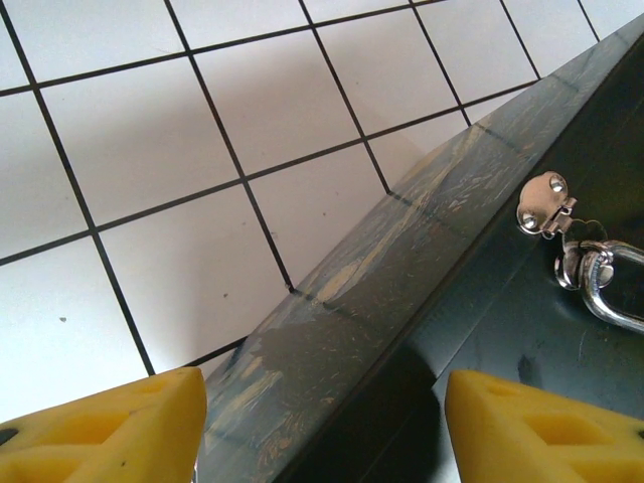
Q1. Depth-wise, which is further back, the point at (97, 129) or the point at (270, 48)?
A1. the point at (270, 48)

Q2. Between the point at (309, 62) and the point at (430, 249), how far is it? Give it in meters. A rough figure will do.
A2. 0.23 m

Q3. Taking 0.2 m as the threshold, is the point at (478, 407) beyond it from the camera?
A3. no

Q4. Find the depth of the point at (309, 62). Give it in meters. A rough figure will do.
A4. 0.31 m

